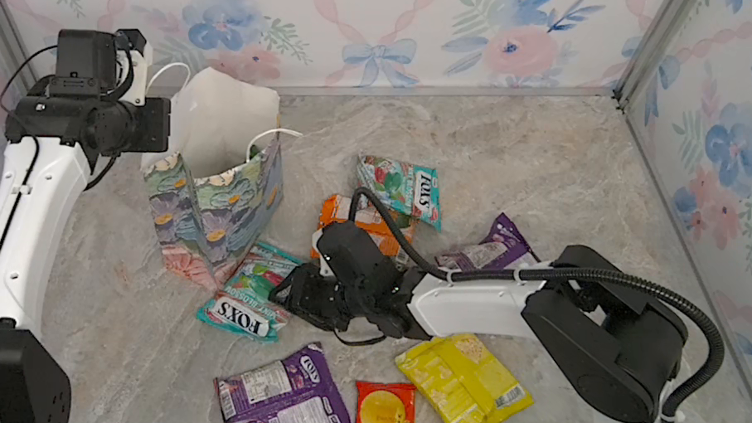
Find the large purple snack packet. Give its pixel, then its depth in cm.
(278, 410), 82.1 cm
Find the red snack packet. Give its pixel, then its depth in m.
(385, 413), 0.835 m
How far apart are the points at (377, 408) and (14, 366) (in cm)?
55.3
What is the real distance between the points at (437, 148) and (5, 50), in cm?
82.0
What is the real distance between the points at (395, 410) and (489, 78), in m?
0.71
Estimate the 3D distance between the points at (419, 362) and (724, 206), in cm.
57.2
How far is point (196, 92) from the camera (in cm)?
89.3
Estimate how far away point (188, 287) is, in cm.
96.6
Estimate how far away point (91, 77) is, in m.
0.62
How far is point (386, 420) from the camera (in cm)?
83.0
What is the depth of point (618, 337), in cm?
52.0
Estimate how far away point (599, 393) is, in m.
0.52
